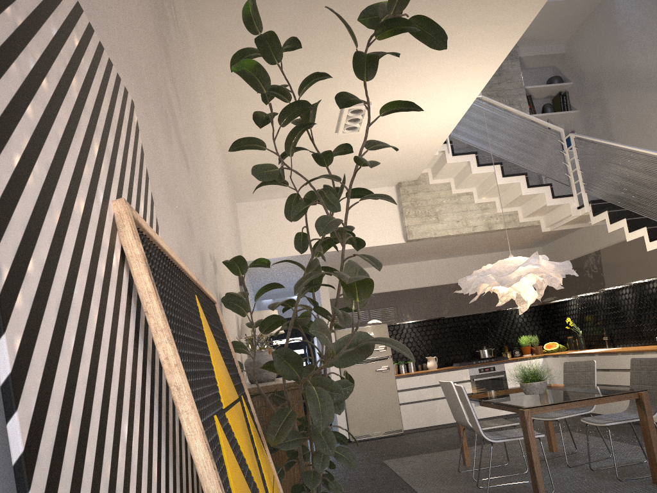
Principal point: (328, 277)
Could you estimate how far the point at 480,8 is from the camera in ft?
13.1

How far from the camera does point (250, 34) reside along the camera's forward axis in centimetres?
393

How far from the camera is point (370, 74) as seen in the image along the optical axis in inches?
94.2

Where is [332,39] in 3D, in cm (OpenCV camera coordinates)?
(3, -173, 413)

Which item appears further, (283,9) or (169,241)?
(283,9)

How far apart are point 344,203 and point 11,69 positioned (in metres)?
7.31

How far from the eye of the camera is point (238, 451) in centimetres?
146

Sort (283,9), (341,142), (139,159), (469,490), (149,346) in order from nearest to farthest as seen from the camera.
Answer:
(149,346) < (139,159) < (283,9) < (469,490) < (341,142)

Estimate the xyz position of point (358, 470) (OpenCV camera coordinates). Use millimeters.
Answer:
(338, 2181, 6441)

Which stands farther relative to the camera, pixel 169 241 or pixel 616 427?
pixel 616 427

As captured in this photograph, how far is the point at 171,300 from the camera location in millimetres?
1230

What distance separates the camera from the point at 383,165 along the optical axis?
7.05m

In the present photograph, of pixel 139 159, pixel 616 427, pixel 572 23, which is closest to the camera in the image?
pixel 139 159

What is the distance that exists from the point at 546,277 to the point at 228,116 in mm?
3321

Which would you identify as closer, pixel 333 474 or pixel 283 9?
pixel 283 9

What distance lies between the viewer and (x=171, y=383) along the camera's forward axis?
975 mm

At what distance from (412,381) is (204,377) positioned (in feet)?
25.7

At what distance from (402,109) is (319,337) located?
112cm

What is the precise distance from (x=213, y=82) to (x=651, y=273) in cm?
542

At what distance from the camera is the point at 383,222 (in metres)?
7.91

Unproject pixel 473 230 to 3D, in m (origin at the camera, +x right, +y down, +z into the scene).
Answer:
(1.99, -0.65, 7.81)

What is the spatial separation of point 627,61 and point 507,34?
382 centimetres

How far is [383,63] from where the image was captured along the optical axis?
4.57 m
